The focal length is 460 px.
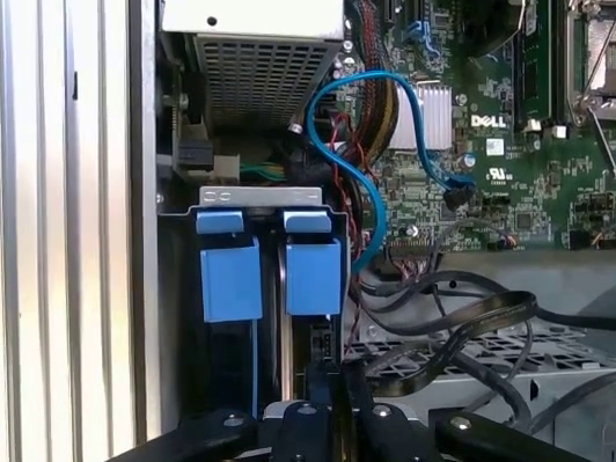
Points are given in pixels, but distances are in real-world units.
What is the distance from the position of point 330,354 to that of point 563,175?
25.9 centimetres

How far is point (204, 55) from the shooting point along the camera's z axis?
17.0cm

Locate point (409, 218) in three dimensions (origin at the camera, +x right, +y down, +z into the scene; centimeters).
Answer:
(6.9, -0.9, 31.7)

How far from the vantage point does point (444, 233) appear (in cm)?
31.7

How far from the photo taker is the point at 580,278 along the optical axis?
35.6 centimetres

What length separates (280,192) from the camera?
0.17 m

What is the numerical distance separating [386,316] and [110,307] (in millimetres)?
189

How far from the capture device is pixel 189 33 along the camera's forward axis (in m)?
0.15

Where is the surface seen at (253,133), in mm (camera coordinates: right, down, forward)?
(-35, -62, 295)

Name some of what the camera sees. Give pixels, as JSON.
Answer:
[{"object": "blue cable", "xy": [372, 200]}, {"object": "black flat disk wire", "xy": [482, 317]}]

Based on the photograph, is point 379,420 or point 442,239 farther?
point 442,239

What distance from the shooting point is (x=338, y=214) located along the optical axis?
0.557 feet

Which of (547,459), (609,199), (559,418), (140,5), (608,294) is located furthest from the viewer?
(609,199)

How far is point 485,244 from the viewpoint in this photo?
0.33 meters

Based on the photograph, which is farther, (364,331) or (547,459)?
(364,331)

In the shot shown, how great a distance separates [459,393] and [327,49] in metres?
0.18

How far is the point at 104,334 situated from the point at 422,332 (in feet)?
0.69

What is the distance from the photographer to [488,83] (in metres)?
0.33
